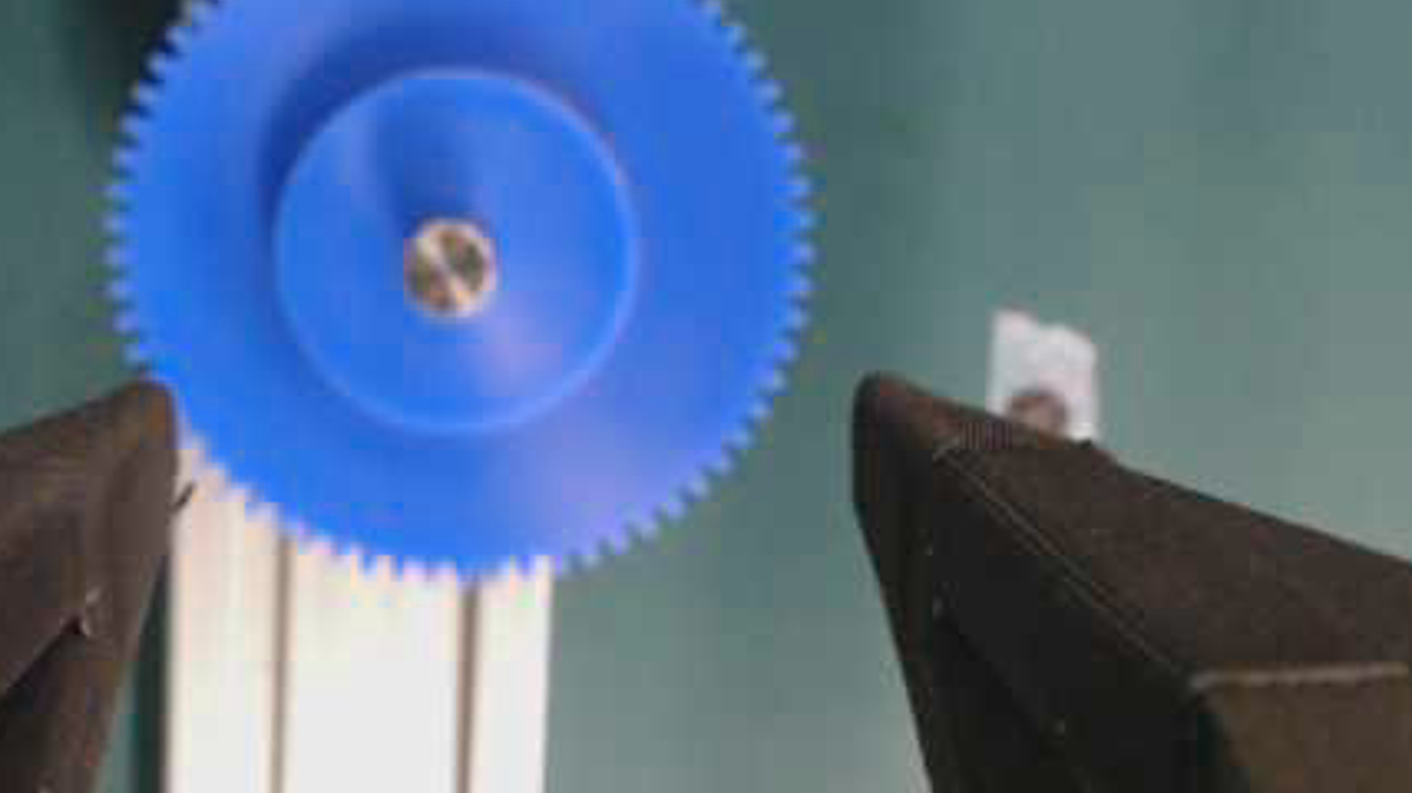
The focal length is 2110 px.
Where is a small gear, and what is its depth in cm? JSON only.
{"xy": [457, 226], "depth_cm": 28.1}
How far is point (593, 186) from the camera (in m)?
0.299
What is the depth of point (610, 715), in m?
0.376
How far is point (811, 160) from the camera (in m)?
0.361
